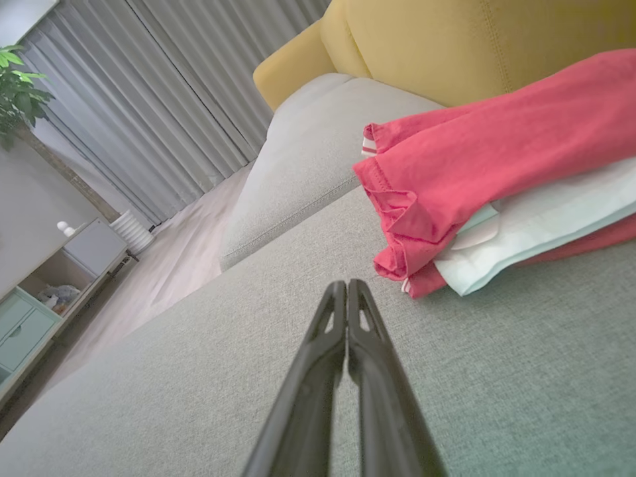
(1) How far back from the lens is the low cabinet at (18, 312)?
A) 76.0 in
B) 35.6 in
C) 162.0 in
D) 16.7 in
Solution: A
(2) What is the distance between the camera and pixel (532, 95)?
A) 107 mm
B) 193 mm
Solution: B
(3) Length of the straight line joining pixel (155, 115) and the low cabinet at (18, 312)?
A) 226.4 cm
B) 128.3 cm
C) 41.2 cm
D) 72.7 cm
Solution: A
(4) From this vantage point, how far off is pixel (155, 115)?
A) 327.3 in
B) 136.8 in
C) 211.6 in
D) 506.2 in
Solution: B
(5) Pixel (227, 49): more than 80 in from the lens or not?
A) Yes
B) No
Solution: A
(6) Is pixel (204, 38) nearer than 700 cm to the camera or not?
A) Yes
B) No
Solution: A
